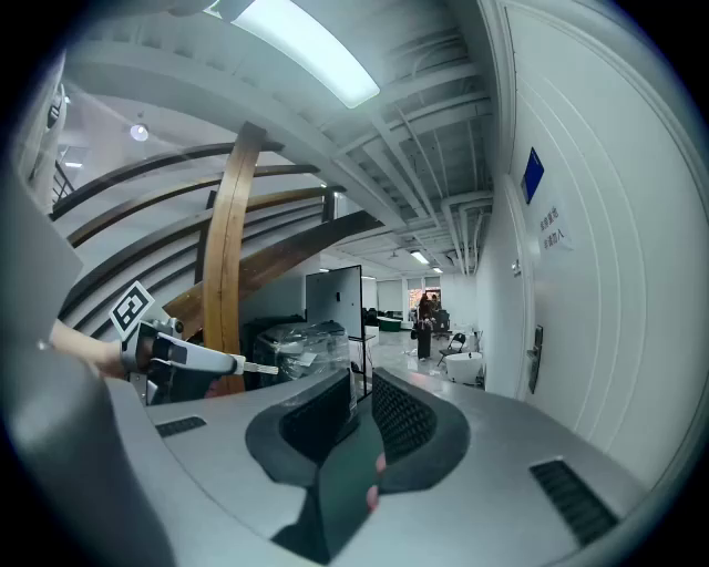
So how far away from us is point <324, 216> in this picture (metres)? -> 3.30
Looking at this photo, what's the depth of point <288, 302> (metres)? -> 2.46
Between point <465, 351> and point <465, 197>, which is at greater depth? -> point <465, 351>
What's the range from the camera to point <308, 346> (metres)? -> 1.13
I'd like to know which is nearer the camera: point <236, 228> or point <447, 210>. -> point <236, 228>
